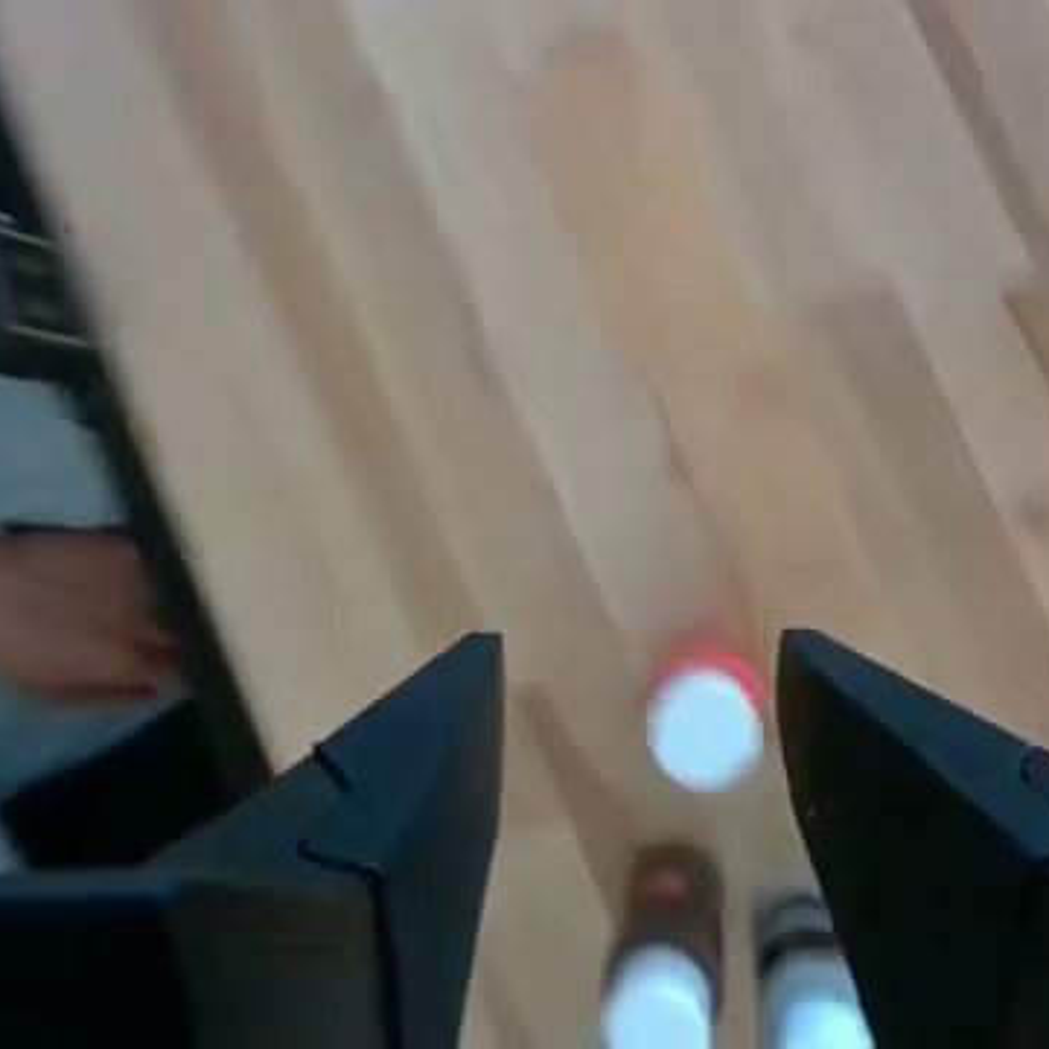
Edge to edge, how wide is the white cap near x=703, y=715?
Answer: 2.8 cm
